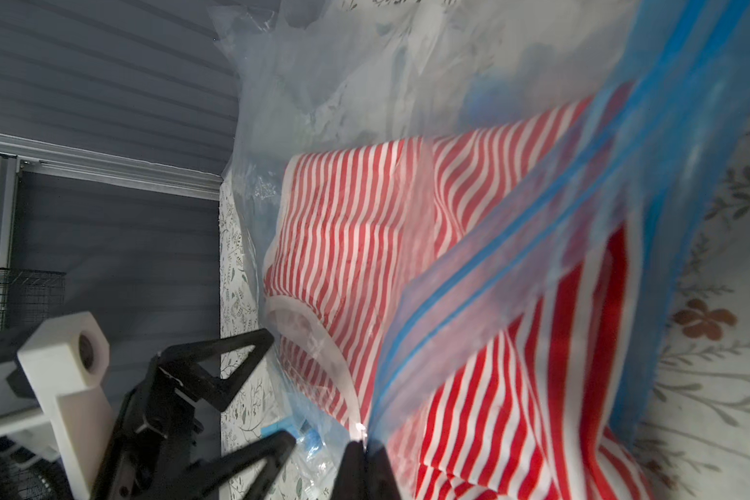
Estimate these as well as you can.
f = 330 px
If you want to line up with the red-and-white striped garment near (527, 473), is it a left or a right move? right
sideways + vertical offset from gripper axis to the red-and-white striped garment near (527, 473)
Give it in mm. 67 to the right, 46 down
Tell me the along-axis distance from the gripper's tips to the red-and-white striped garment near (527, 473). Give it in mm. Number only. 28
